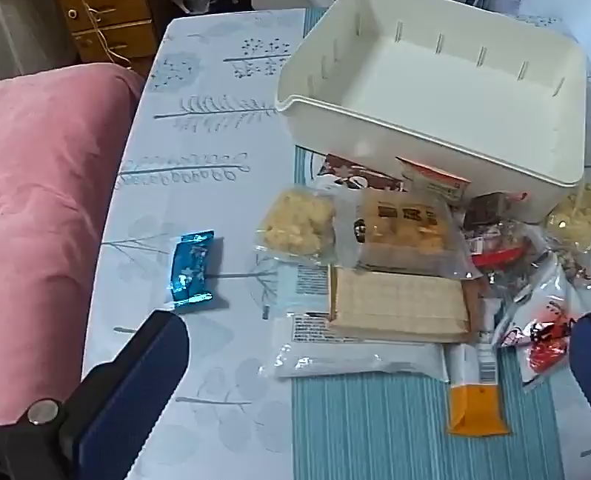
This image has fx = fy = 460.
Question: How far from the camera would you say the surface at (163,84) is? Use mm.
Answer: 574 mm

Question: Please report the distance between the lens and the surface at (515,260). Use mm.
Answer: 385 mm

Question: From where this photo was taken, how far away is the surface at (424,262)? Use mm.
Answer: 375 mm

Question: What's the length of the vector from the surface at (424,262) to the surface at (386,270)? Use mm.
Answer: 33 mm

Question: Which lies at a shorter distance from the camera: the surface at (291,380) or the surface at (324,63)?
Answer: the surface at (291,380)

